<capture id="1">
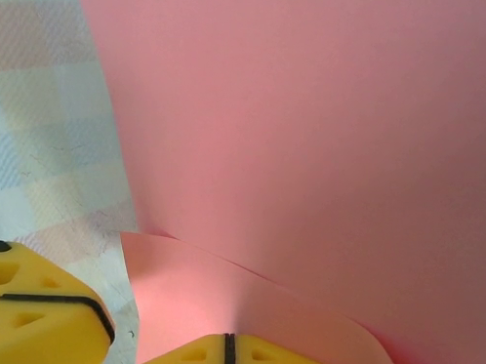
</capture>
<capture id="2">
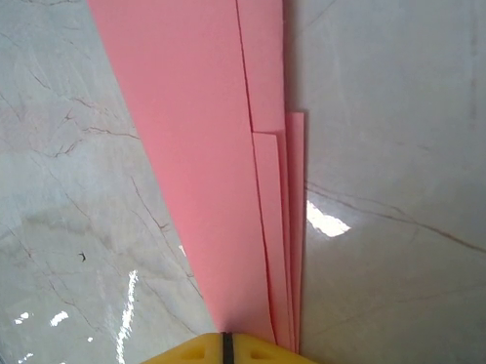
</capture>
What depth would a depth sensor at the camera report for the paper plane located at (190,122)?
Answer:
That's 8.0 cm.
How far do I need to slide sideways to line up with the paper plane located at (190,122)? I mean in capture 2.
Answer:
For the paper plane located at (190,122): 0.9 cm left.
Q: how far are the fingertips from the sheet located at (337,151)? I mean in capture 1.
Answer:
About 6.0 cm.
